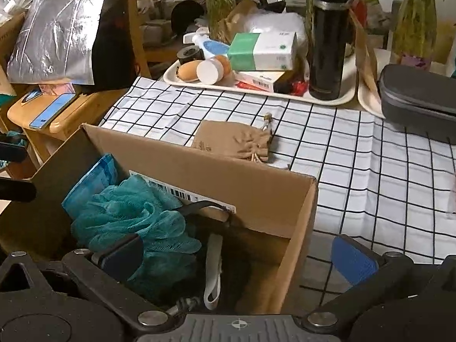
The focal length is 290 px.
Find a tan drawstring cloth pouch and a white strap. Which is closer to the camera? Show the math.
Tan drawstring cloth pouch: pixel (234, 139), depth ≈ 46.4 cm
White strap: pixel (214, 268), depth ≈ 27.7 cm
Comparison: 27.7 < 46.4
Closer to the camera: white strap
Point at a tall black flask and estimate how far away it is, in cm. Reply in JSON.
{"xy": [328, 37], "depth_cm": 45.1}
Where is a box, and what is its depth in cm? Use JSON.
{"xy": [205, 176], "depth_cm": 25.2}
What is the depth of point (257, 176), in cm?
22.6
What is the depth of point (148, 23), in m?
1.03
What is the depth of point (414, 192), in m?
0.38
